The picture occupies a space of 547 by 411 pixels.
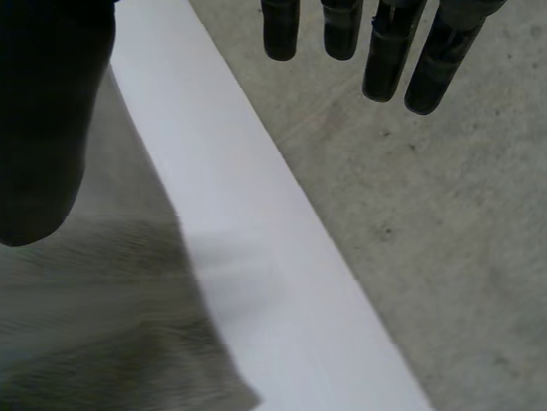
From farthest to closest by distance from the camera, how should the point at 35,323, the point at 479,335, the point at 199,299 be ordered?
the point at 479,335 → the point at 199,299 → the point at 35,323

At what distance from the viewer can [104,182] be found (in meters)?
0.34

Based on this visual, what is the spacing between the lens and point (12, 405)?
0.21 meters

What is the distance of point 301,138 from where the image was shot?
2.034ft

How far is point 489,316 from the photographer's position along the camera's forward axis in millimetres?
486

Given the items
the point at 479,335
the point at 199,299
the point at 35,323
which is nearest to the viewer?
the point at 35,323

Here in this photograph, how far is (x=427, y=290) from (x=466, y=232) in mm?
91

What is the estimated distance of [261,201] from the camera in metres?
0.51

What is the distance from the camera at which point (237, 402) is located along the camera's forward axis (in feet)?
1.06

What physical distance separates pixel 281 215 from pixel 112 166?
0.24 m

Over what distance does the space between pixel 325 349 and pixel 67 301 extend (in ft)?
0.90

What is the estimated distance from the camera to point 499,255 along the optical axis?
18.86 inches

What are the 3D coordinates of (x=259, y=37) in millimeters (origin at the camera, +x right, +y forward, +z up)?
(-25, 661, 286)

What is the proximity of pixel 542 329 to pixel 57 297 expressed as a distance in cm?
50.1

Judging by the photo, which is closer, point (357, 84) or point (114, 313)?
point (114, 313)

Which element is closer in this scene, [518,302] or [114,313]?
[114,313]

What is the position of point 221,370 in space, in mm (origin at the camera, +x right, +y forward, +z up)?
(-44, 327, -136)

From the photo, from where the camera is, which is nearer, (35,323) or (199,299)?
(35,323)

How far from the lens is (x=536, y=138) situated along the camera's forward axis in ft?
1.50

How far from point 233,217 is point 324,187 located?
203mm

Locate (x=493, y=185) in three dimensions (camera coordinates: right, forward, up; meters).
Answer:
(0.268, 0.482, 0.025)

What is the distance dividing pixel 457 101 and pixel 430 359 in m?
0.34

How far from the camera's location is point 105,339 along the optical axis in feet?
0.89
